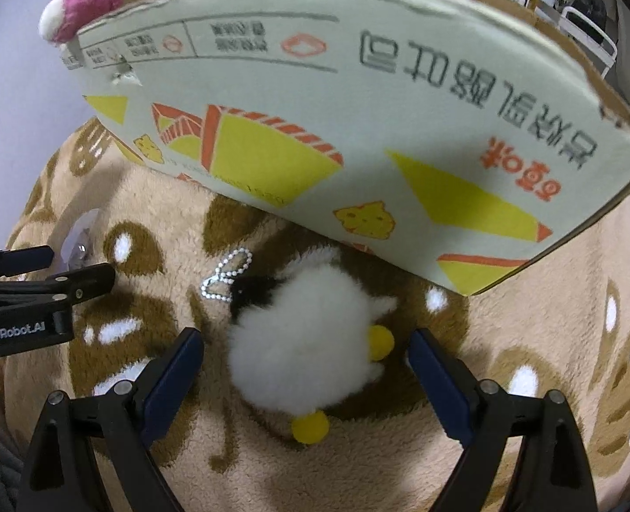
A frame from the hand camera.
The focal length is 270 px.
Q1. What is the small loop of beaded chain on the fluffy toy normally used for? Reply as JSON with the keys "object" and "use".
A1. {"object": "beaded chain loop", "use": "attaching the toy to a bag or keys"}

Q2. Looking at this photo, what's the depth of pixel (267,420) (inches)?
A2. 4.4 inches.

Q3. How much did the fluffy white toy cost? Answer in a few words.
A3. I can't tell from the photo.

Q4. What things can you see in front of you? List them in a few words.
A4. Fluffy plush with chain, printed cardboard box, patterned blanket, pink-purple plush item, black robot grippers.

Q5. Give me the range from the camera to the cardboard box at (351,117). [inches]
A5. 2.4 inches.

Q6. Tell me: pixel (125,325) or pixel (90,177), which is nearer the camera?
A6. Pixel (125,325).

Q7. how far past pixel (452,179) is pixel (241,398), depth-wise
[inches]
A7. 2.1 inches.

